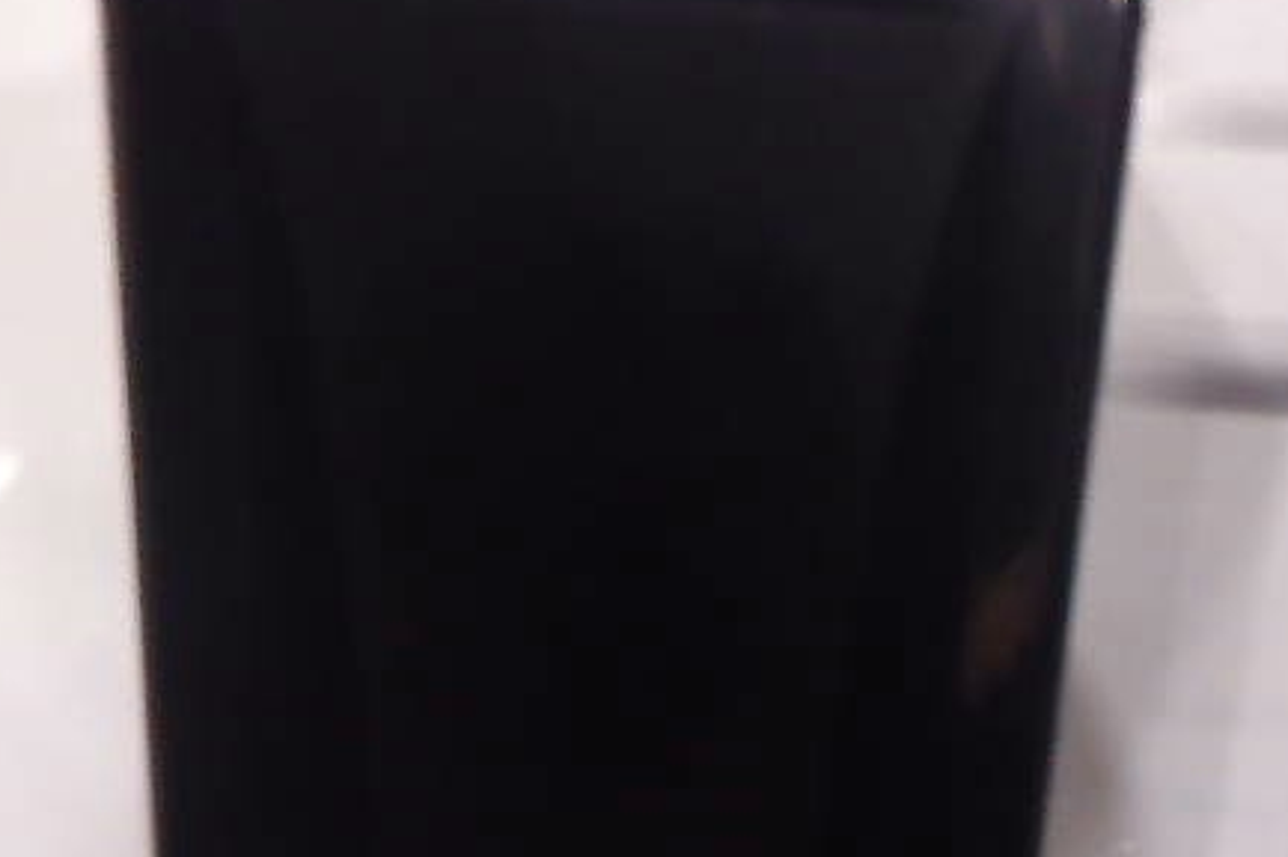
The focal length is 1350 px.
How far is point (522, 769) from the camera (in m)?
0.080
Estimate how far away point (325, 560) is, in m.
0.077
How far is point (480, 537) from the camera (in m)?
0.076
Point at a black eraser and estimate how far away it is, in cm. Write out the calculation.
Location: (611, 492)
Edges: (135, 495), (1081, 495)
Span in the image = 1081 − 135 = 946 px
Actual span ≈ 5.2 cm
Distance = focal length × actual span / span in the image = 1350 × 5.2 / 946 = 7.4 cm
